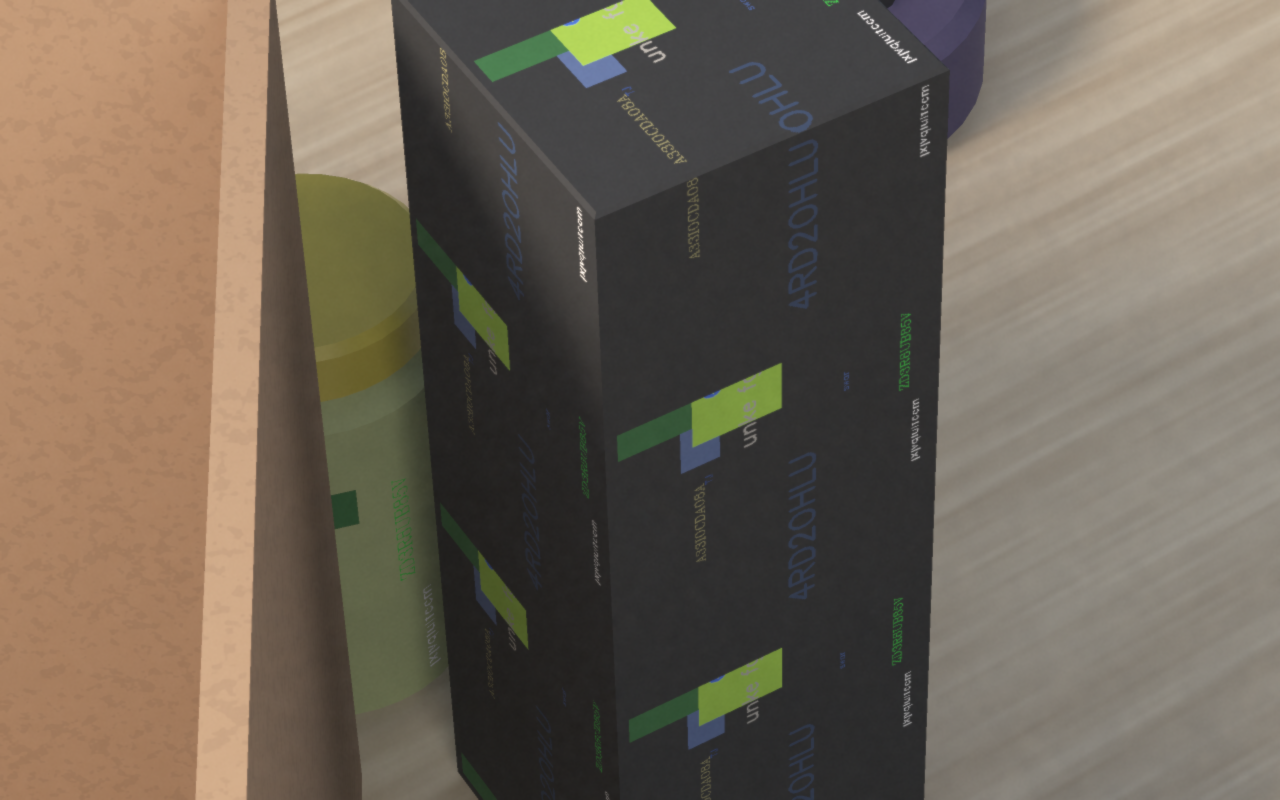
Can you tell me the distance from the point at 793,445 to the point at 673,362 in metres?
0.042

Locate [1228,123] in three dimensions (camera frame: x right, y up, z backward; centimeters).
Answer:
(14.3, 6.7, -102.3)

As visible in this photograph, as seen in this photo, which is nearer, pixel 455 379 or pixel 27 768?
pixel 455 379

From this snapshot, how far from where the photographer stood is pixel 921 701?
829 millimetres

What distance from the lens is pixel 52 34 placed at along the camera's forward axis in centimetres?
72.9

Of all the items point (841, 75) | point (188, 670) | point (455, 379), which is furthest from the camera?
point (188, 670)

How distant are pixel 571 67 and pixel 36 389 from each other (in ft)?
0.447

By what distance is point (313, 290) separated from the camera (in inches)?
32.65

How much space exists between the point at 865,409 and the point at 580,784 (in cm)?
10.4

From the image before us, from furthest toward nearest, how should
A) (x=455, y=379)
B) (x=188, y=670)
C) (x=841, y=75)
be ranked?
(x=188, y=670) → (x=455, y=379) → (x=841, y=75)

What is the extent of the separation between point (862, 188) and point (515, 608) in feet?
0.425

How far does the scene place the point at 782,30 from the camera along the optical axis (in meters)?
0.722

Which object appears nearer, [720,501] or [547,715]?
[720,501]

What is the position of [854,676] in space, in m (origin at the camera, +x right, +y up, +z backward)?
(0.041, -0.053, -0.811)

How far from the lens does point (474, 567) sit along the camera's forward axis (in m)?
0.819

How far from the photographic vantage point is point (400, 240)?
0.839 meters

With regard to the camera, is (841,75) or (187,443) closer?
(841,75)

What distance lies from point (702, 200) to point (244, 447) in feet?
0.328

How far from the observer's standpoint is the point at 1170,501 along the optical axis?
0.934 metres

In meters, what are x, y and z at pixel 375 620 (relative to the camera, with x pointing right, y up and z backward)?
(-0.055, -0.046, -0.870)

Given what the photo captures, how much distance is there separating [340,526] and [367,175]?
0.188 metres

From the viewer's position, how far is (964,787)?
87.8 cm

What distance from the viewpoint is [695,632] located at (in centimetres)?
77.5
